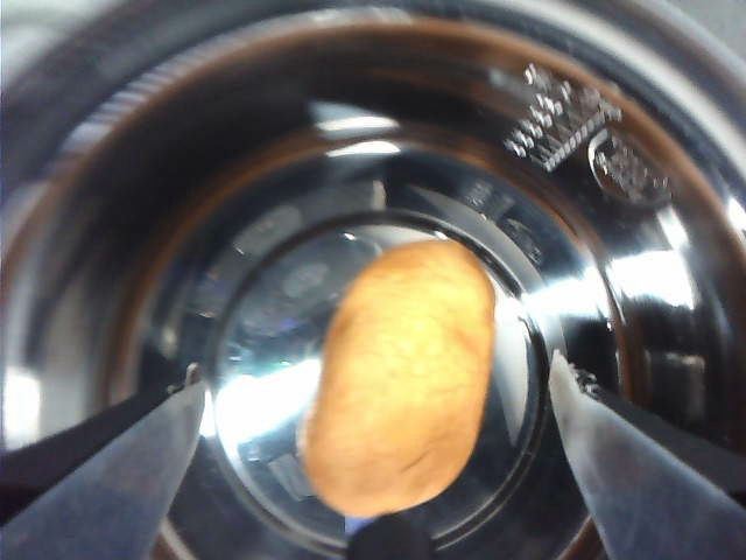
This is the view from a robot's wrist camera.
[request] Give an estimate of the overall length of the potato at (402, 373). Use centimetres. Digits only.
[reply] 8
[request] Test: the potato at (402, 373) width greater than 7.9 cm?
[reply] no
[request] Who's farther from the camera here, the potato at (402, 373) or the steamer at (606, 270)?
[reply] steamer
